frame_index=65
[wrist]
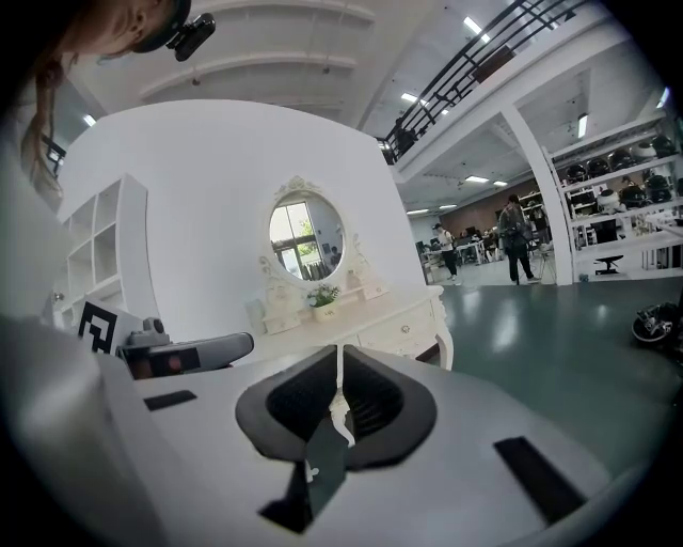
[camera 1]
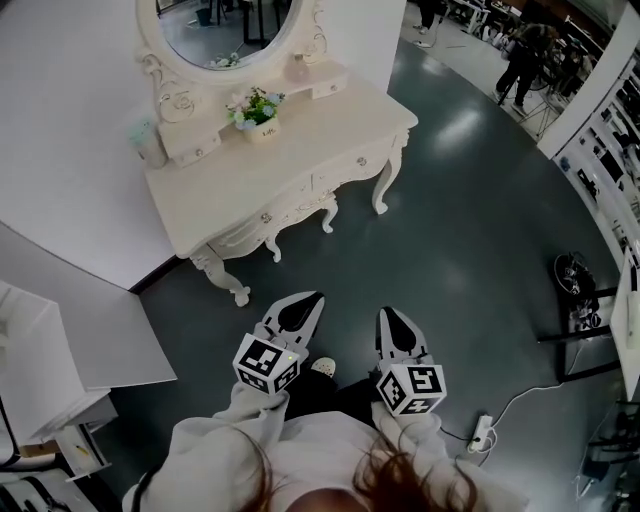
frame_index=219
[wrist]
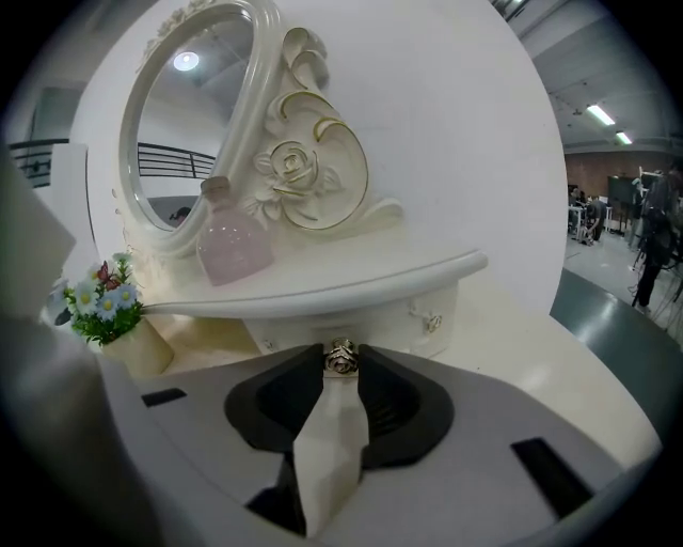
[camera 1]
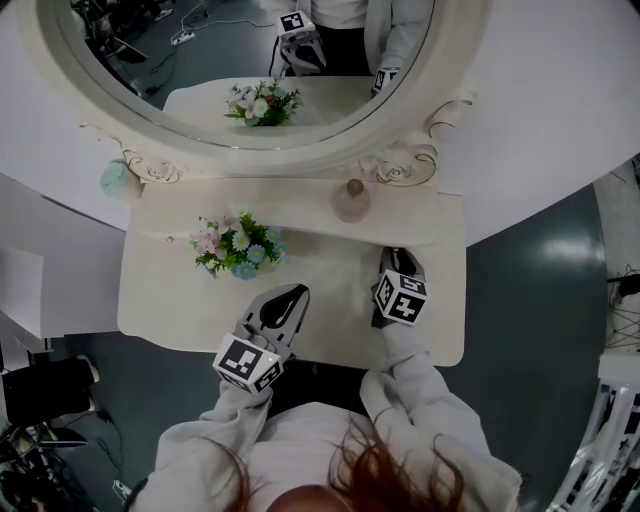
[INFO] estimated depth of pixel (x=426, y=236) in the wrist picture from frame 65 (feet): 17.9
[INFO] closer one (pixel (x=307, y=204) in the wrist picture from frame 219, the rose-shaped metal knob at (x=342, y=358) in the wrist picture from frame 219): rose-shaped metal knob at (x=342, y=358) in the wrist picture from frame 219
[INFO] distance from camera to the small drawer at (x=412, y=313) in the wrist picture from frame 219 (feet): 0.3
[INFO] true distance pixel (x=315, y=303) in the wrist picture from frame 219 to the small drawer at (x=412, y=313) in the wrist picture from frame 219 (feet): 0.2
